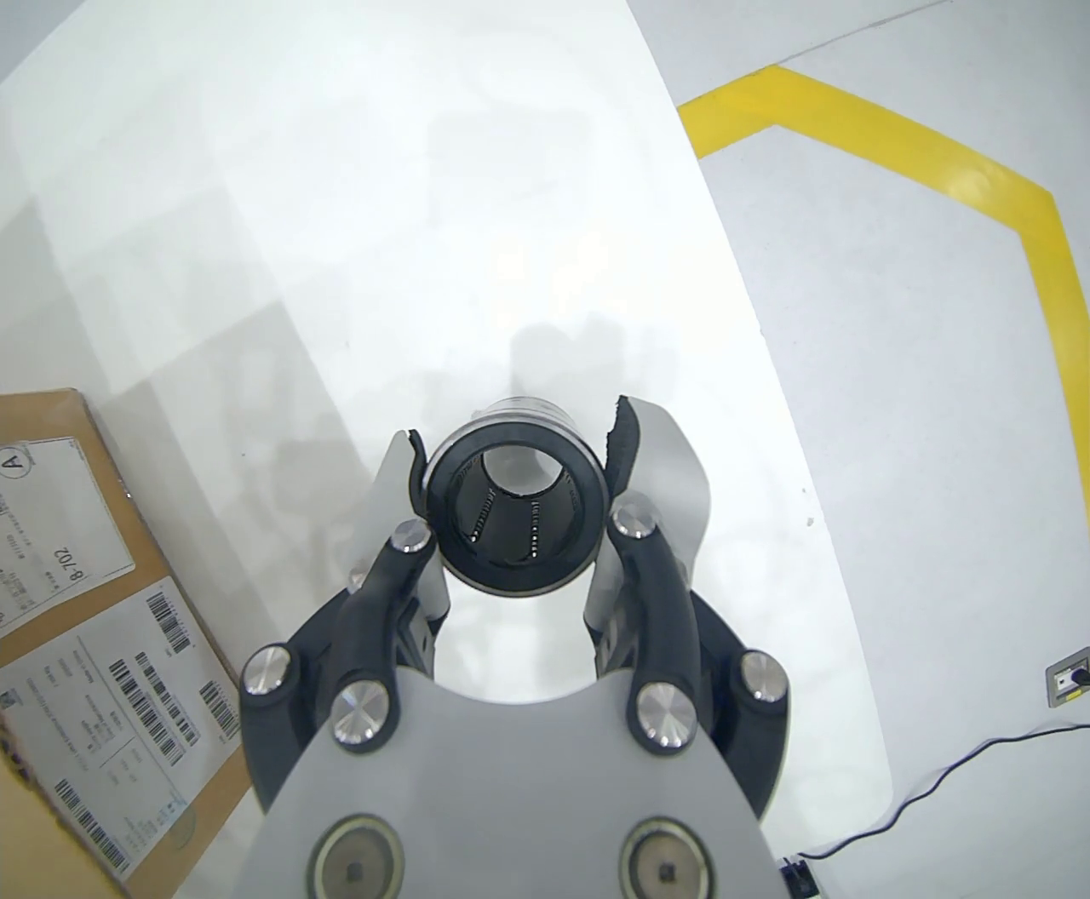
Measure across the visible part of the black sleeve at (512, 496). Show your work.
Real size ≈ 4.8 cm
Edge pixels: (473, 420), (560, 587)
Size in pixels = √((560 - 473)² + (587 - 420)²) = 188 px
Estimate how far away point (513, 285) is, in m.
0.17
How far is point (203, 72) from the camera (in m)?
0.17
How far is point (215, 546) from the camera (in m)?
0.21
